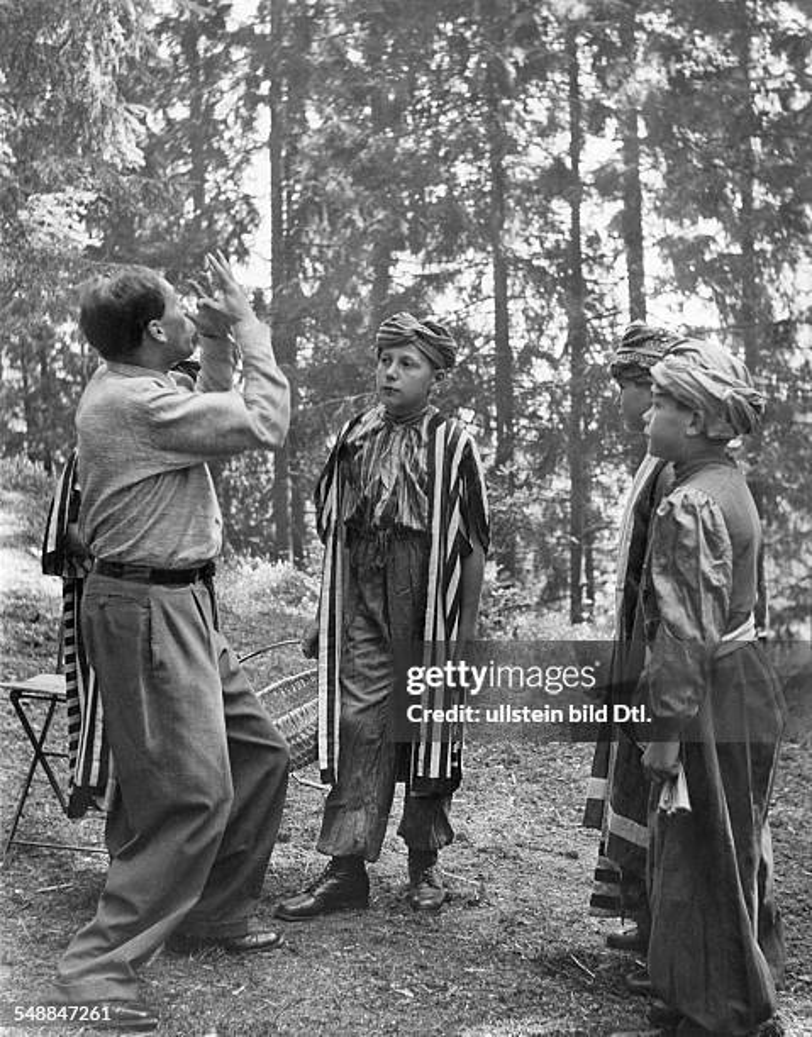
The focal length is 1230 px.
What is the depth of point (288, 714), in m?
4.500
